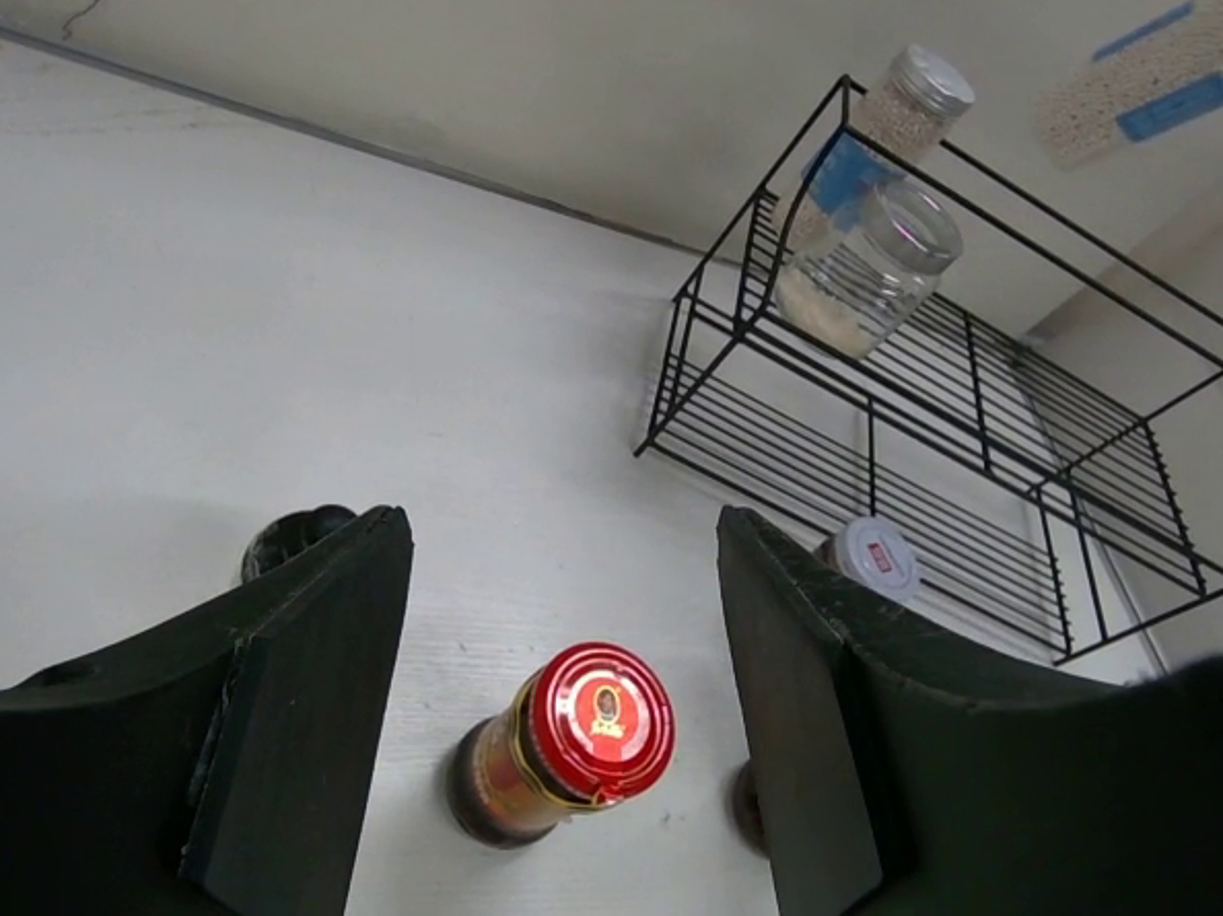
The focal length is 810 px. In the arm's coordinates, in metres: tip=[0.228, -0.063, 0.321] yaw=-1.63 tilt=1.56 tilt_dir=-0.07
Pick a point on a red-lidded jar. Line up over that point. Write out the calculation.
Red-lidded jar: pixel (581, 742)
Spot straight below the gripper: (301, 846)
Gap right in the picture ≈ 0.085 m
Gap up in the picture ≈ 0.023 m
Picture right, in the arm's axes = (cos(yaw), sin(yaw)) = (cos(-1.63), sin(-1.63)) = (-0.059, -0.998)
Picture up, in the arm's axes = (-sin(yaw), cos(yaw)) = (0.998, -0.059)
Move = gap right · picture right + gap up · picture up = 0.085 · (-0.059, -0.998) + 0.023 · (0.998, -0.059) = (0.018, -0.086) m
Target = tip + move = (0.228, -0.063) + (0.018, -0.086) = (0.246, -0.149) m
Distance to move = √(0.018² + (-0.086)²) = 0.088 m
Lined up already (within 0.02 m)? 0.088 ≥ 0.02, so no
